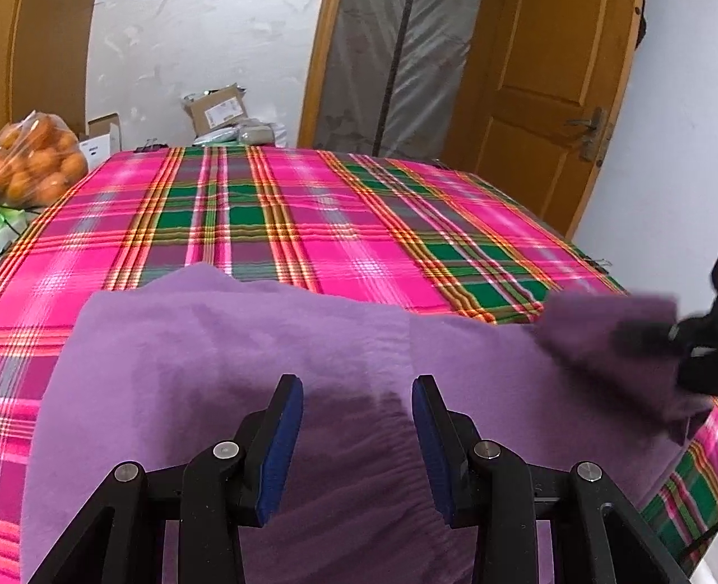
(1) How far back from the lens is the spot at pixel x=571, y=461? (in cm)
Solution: About 14.4 centimeters
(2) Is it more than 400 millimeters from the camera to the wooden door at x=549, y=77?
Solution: Yes
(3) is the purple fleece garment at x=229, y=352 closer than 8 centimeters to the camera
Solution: No
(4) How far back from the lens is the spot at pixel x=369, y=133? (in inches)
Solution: About 66.2 inches
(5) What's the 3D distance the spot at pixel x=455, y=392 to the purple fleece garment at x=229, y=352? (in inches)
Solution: About 4.7 inches
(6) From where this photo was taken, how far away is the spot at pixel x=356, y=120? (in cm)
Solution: About 161.7 centimeters
